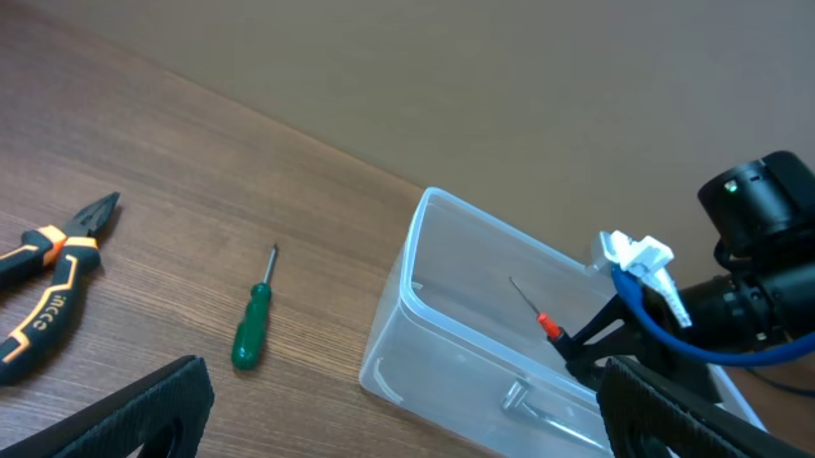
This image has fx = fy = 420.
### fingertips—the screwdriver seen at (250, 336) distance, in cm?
Looks like 20.6 cm.

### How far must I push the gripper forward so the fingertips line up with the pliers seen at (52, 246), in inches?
6.0 in forward.

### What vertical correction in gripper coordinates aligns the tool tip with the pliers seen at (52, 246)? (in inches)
The TCP, moving up or down in gripper coordinates to center on the pliers seen at (52, 246), needs to go 1.9 in down.

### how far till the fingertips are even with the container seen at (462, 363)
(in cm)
13.0 cm.

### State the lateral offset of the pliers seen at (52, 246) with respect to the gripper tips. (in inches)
About 8.7 in left.

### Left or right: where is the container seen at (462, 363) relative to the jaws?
Confirmed: right.

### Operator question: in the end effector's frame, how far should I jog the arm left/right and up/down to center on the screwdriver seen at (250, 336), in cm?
You'd move 10.4 cm left and 10.9 cm down.

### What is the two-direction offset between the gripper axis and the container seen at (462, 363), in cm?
Move the gripper 3.5 cm right and 12.1 cm down.

